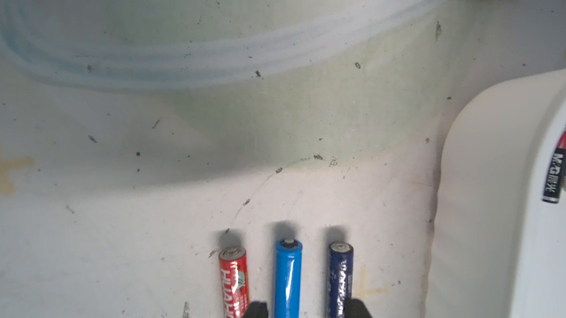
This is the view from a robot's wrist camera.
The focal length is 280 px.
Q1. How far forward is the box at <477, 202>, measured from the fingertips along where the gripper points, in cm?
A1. 3.4

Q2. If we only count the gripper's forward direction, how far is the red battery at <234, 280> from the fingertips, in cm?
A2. 3.1

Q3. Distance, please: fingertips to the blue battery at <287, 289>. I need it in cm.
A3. 5.2

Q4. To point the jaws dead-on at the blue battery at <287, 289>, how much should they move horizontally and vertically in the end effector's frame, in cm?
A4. left by 0.9; down by 3.9

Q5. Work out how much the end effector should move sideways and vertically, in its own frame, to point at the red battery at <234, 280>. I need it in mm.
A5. left by 35; down by 30

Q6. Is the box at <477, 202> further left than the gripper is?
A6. No.

